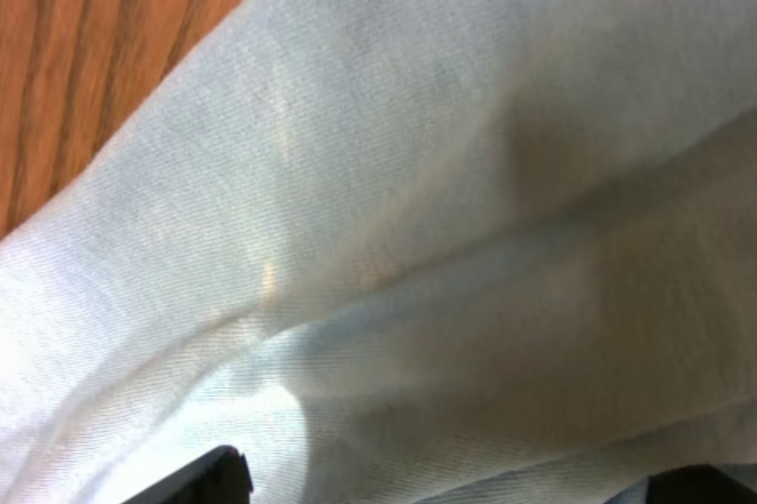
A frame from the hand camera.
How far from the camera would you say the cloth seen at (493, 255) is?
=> 9.2 cm
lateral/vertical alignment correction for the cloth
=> 0.8 cm right, 3.8 cm up
